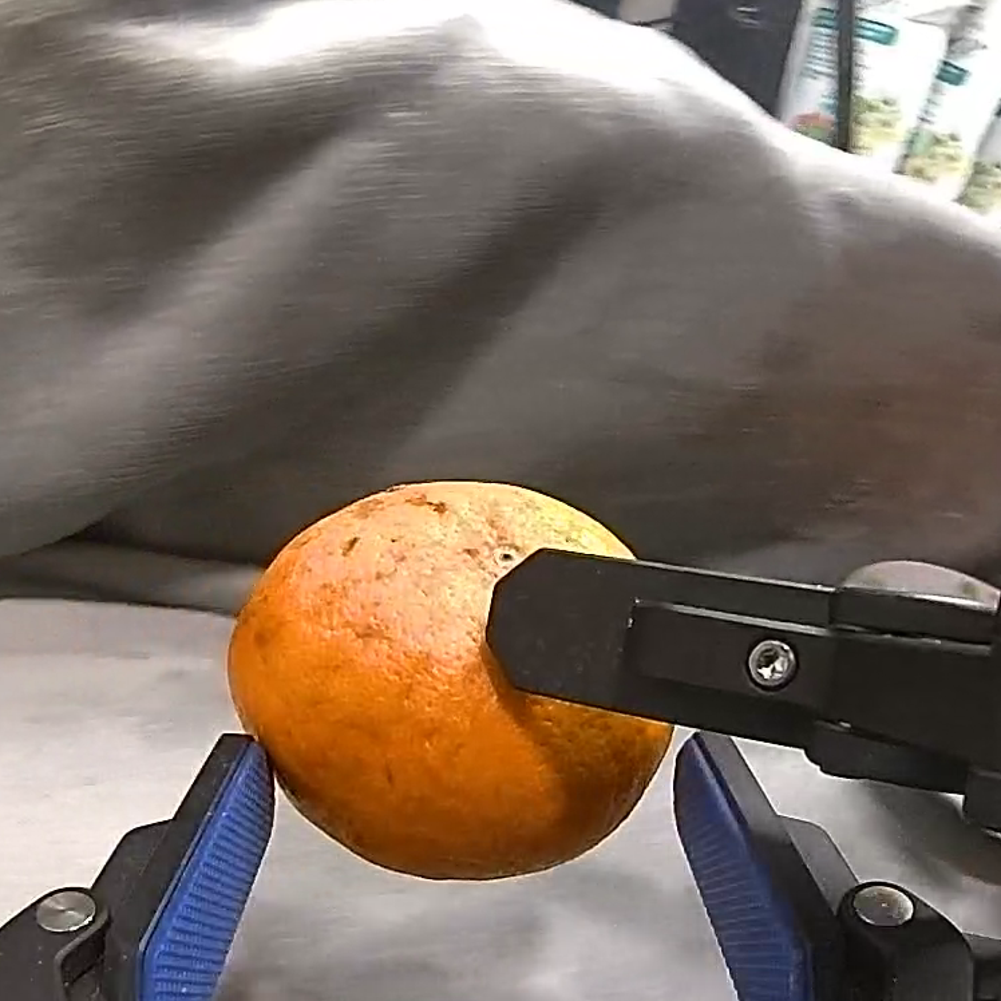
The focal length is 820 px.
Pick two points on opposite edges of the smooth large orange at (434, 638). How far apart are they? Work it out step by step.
Physical size ≈ 6.2 cm
Opposite edges: (401, 488), (487, 877)
Size in the image = √((487 − 401)² + (877 − 488)²) = 398 px
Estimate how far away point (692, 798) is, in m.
0.11
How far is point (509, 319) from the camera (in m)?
0.25
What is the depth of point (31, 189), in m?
0.18
